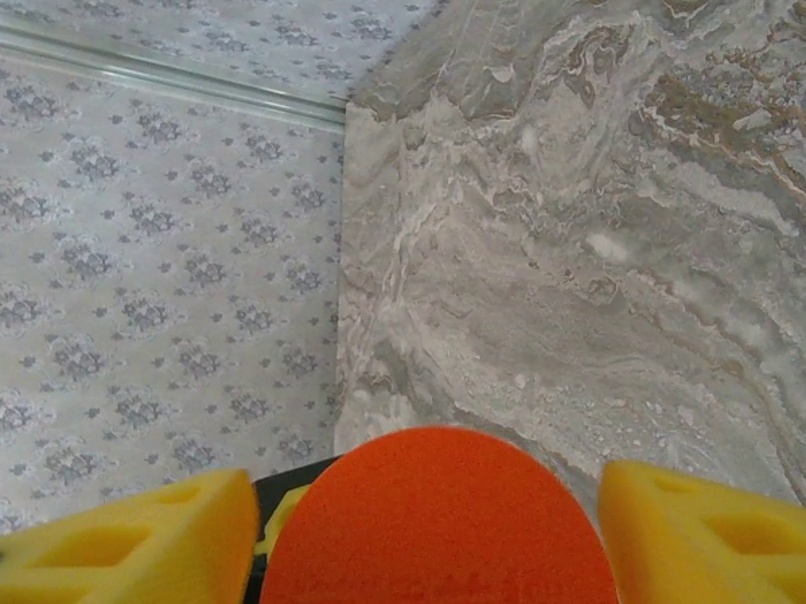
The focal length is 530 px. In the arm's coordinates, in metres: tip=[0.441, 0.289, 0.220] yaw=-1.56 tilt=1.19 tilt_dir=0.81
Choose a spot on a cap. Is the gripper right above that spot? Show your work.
Cap: pixel (439, 525)
Where the gripper would land: (426, 490)
Gap right in the picture: about 0.013 m
Gap up in the picture: about -0.003 m
Picture right, in the arm's axes = (cos(yaw), sin(yaw)) = (cos(-1.56), sin(-1.56)) = (0.011, -1.000)
Picture up, in the arm's axes = (-sin(yaw), cos(yaw)) = (1.000, 0.011)
Move = gap right * picture right + gap up * picture up = 0.013 * (0.011, -1.000) + (-0.003) * (1.000, 0.011) = (-0.003, -0.013) m
Goal = tip + move = (0.441, 0.289) + (-0.003, -0.013) = (0.438, 0.276) m
Length of the move = sqrt((-0.003)^2 + (-0.013)^2) = 0.013 m
Lined up (within 0.02 m)? 0.013 < 0.02, so yes
